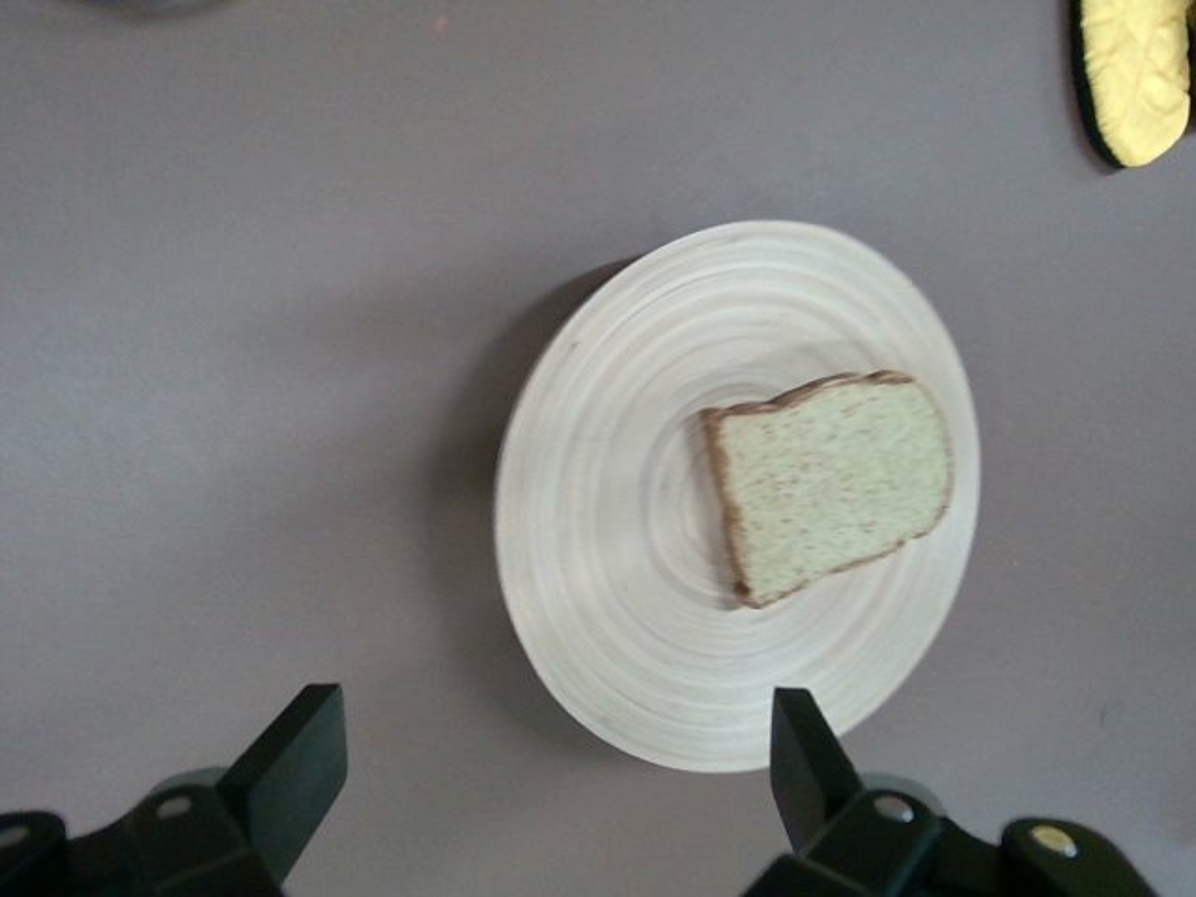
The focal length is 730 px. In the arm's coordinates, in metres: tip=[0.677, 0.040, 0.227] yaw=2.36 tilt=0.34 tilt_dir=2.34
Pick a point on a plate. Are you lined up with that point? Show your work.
Plate: at (598, 505)
Where the gripper would land: (438, 542)
Offset right in the image ≈ 0.081 m
Offset up in the image ≈ 0.017 m
Image right, in the arm's axes = (cos(yaw), sin(yaw)) = (cos(2.36), sin(2.36)) = (-0.710, 0.704)
Image up, in the arm's axes = (-sin(yaw), cos(yaw)) = (-0.704, -0.710)
Move = offset right * image right + offset up * image up = 0.081 * (-0.710, 0.704) + 0.017 * (-0.704, -0.710) = (-0.069, 0.045) m
New position = tip + move = (0.677, 0.040) + (-0.069, 0.045) = (0.608, 0.085) m
Distance to move = sqrt((-0.069)^2 + 0.045^2) = 0.082 m
Lined up (within 0.02 m)? 0.082 >= 0.02, so no
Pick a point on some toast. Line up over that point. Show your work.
Toast: at (832, 483)
Where the gripper would land: (438, 542)
Offset right in the image ≈ 0.219 m
Offset up in the image ≈ 0.020 m
Image right, in the arm's axes = (cos(yaw), sin(yaw)) = (cos(2.36), sin(2.36)) = (-0.710, 0.704)
Image up, in the arm's axes = (-sin(yaw), cos(yaw)) = (-0.704, -0.710)
Move = offset right * image right + offset up * image up = 0.219 * (-0.710, 0.704) + 0.020 * (-0.704, -0.710) = (-0.170, 0.140) m
New position = tip + move = (0.677, 0.040) + (-0.170, 0.140) = (0.507, 0.180) m
Distance to move = sqrt((-0.170)^2 + 0.140^2) = 0.220 m
Already lined up (within 0.02 m)? 0.220 >= 0.02, so no
